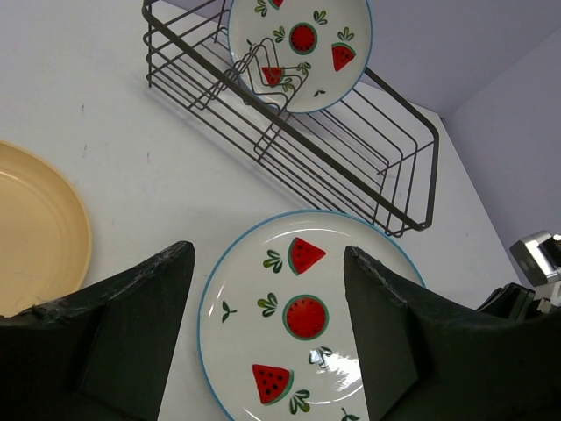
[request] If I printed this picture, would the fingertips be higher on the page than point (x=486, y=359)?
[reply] yes
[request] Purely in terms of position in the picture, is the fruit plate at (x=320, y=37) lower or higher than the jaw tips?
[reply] higher
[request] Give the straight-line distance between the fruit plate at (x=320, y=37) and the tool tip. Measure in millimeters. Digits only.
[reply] 424
